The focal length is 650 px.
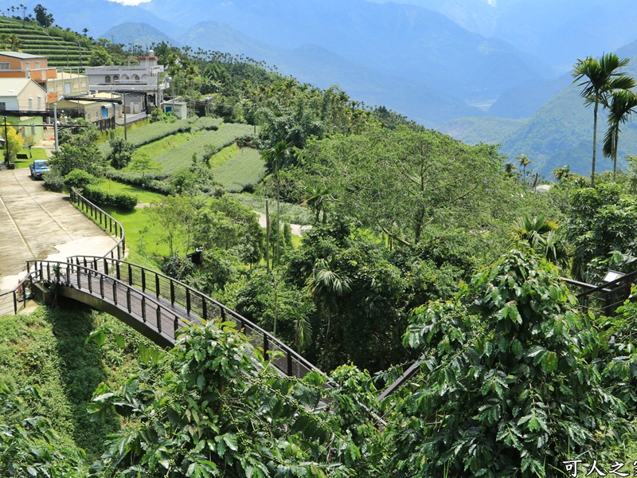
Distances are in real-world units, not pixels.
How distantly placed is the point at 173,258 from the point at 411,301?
1307 cm

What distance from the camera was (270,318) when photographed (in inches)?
778

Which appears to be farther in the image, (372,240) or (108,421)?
(372,240)

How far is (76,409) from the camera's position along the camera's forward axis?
17646 mm

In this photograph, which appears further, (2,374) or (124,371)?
(124,371)

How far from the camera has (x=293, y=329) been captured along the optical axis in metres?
20.1

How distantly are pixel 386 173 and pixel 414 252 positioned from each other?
17.0 ft

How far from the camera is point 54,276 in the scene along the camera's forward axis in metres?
21.2

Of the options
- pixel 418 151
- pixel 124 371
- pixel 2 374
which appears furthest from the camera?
pixel 418 151

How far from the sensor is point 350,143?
1096 inches

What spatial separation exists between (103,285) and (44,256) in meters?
8.74

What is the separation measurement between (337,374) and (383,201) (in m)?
18.3

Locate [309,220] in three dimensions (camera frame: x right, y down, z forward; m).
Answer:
(-0.38, -0.78, 27.14)

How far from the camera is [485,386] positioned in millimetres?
5272

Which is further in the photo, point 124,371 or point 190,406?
point 124,371

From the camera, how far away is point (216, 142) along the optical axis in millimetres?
70178

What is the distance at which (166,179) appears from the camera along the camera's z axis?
50704mm

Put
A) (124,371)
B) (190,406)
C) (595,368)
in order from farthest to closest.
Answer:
(124,371)
(595,368)
(190,406)

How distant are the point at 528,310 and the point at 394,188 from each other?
64.6 ft

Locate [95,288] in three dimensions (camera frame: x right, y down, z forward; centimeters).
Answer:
(-692, 154, 2003)

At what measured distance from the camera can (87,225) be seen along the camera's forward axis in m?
33.0

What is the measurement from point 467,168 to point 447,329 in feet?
66.3

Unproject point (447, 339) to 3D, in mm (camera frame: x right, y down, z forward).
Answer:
(1104, 860, 5623)
